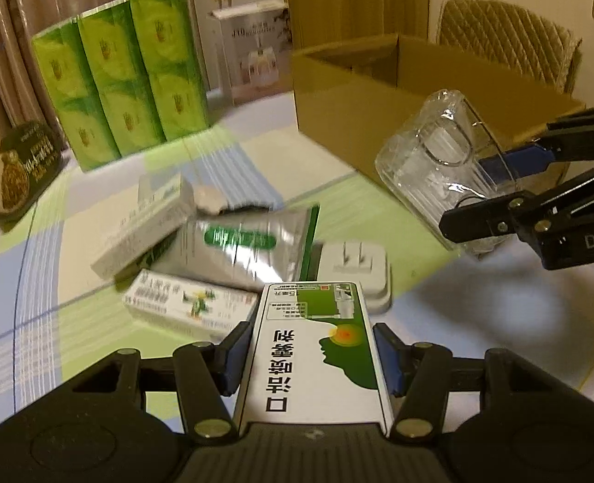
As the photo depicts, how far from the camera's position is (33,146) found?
0.461m

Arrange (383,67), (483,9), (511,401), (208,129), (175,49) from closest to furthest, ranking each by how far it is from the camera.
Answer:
1. (511,401)
2. (175,49)
3. (383,67)
4. (208,129)
5. (483,9)

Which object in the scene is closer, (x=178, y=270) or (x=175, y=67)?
(x=178, y=270)

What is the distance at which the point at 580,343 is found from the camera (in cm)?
21.8

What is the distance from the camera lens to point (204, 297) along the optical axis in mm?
273

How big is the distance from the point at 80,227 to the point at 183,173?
16.6cm

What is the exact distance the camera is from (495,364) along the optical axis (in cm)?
7.8

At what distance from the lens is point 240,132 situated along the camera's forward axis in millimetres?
533

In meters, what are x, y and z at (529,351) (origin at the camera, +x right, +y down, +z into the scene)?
(0.190, 0.090, 0.226)

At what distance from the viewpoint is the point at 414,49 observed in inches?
18.57

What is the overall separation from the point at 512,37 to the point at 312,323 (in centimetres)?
89.5

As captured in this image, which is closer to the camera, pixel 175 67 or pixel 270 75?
pixel 175 67

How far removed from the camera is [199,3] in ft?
3.544

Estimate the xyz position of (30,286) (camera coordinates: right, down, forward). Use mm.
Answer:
(-335, 54, 333)

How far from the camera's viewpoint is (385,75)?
20.48 inches

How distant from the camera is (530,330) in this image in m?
0.239

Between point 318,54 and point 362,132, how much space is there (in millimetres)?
162

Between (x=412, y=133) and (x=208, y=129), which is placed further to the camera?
(x=208, y=129)

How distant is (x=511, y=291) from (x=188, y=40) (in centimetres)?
53.3

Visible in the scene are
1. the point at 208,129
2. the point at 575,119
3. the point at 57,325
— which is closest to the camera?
the point at 575,119

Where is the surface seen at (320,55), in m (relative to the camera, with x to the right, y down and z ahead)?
(0.030, -0.264, 0.438)

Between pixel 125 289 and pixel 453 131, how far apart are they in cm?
32.1

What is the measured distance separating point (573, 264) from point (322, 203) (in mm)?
303
